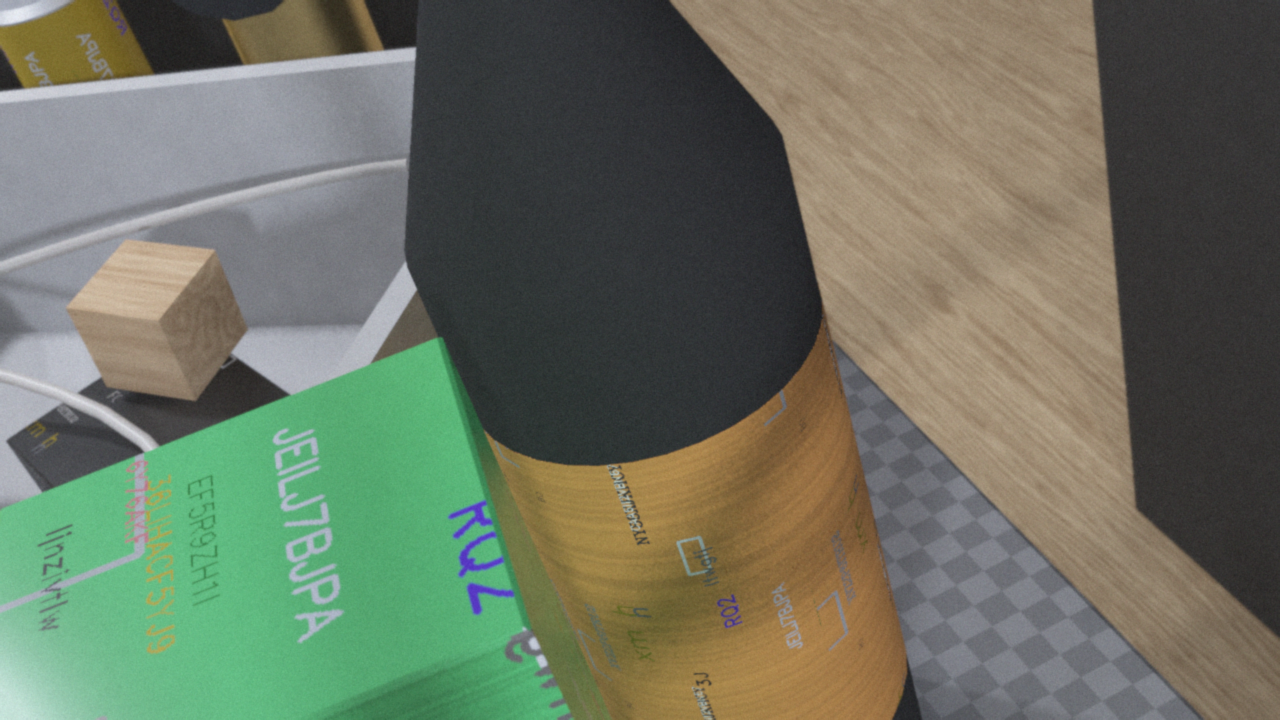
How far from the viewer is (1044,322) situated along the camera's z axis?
143.3 cm

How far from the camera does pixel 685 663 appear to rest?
0.31 m

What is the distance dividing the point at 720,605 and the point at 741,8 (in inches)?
75.37

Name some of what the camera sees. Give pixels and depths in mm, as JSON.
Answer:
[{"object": "block", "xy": [159, 319], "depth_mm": 445}]

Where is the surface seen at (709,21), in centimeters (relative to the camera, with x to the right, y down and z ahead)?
(9.9, -48.4, 212.5)

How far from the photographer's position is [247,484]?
0.699 ft

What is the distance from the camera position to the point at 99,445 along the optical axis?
46.2 centimetres

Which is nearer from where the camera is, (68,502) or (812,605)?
(68,502)

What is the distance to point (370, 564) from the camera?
19.3 cm

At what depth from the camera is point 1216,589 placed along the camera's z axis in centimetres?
114.2

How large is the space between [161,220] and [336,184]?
0.243 feet

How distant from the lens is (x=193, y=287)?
18.05 inches

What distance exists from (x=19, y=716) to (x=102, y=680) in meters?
0.01

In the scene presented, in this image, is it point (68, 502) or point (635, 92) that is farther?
point (635, 92)

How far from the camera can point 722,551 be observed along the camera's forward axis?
293mm

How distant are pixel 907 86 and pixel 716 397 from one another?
163.7 centimetres

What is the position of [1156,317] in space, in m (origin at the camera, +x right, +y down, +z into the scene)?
(0.365, -0.030, 1.051)

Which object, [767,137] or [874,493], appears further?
[874,493]
